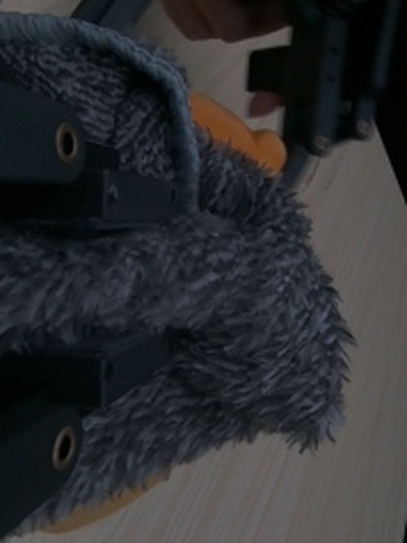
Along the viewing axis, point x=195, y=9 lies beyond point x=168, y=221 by 0.100m.
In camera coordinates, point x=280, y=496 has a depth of 0.352m.
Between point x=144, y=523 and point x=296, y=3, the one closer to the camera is point x=296, y=3.
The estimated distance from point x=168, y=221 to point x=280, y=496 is 0.310m.
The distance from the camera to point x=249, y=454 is 0.329m.
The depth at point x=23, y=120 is 0.059m.
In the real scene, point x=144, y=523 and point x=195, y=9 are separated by 0.238m, point to point.
